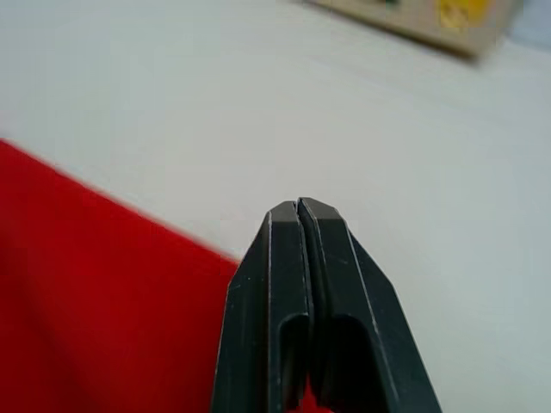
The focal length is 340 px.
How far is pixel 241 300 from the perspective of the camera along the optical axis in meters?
0.061

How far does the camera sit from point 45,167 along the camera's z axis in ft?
0.542

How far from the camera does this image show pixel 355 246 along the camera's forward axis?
2.76 inches

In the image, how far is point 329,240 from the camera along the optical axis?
69mm

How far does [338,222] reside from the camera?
7.4 centimetres

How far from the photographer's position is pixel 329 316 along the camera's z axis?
5.7cm
